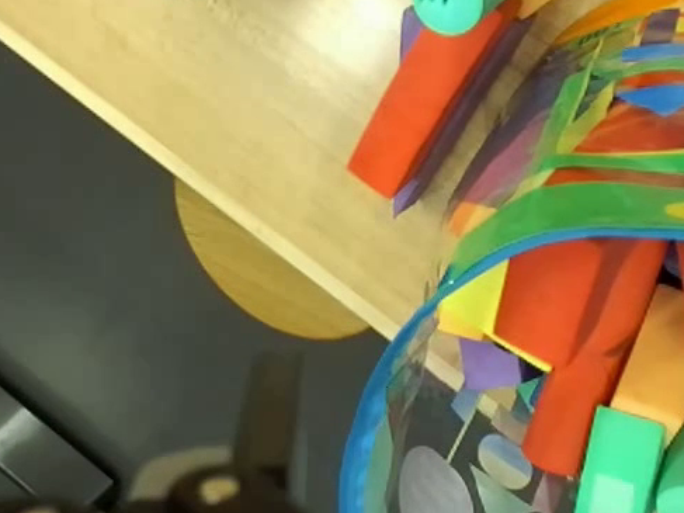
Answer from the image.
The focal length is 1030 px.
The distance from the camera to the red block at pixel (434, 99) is sixty-one centimetres.
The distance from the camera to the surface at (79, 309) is two hundred fifty-eight centimetres.
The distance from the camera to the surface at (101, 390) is two hundred seventy centimetres.
